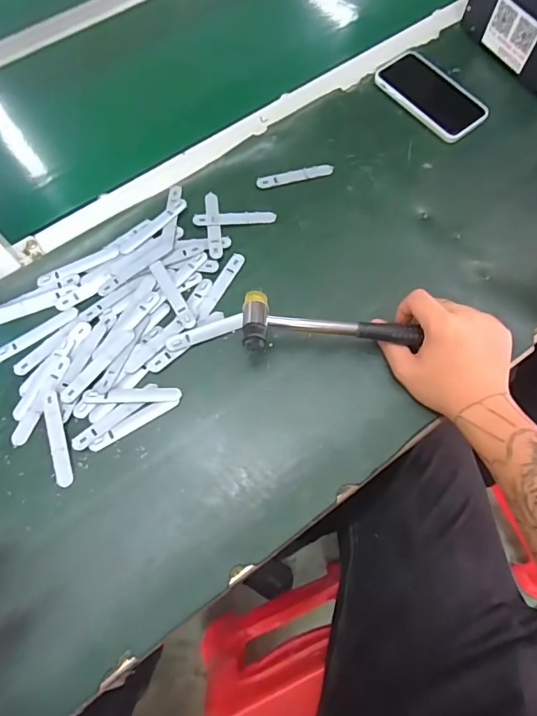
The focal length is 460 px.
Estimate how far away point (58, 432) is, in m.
0.449
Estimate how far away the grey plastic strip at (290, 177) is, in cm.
56.6
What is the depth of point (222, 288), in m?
0.507
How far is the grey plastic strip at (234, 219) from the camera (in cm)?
54.2
